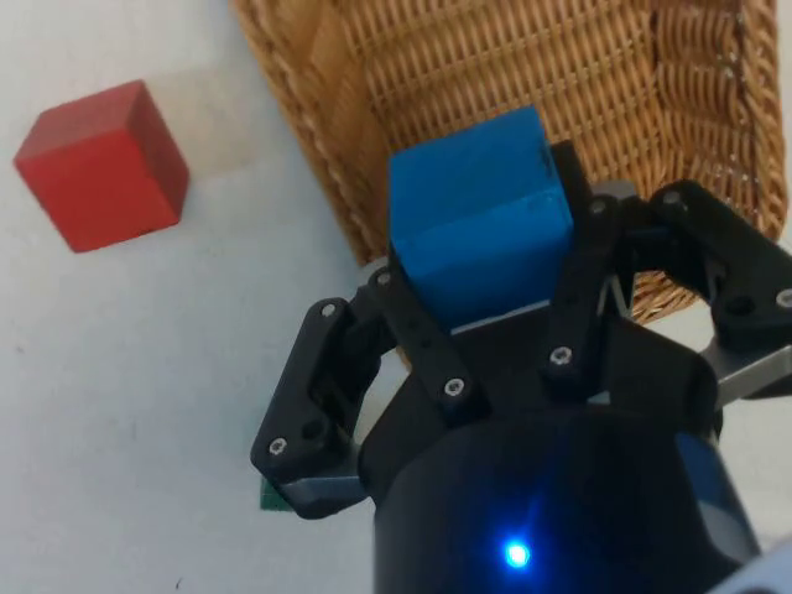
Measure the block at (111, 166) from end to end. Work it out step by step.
Physical span: about 6.5 cm
Edges: (33, 193), (174, 146)
Span in pixels = sqrt((174 - 33)^2 + (193 - 146)^2) = 149 px
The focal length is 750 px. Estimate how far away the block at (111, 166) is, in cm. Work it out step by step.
Distance from the camera = focal length * physical span / span in pixels = 750 * 6.5 / 149 = 32.7 cm
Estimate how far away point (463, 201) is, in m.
0.176
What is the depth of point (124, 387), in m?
0.451
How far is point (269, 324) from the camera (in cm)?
43.5
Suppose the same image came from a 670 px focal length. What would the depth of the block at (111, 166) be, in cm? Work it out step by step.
Distance from the camera = focal length * physical span / span in pixels = 670 * 6.5 / 149 = 29.2 cm
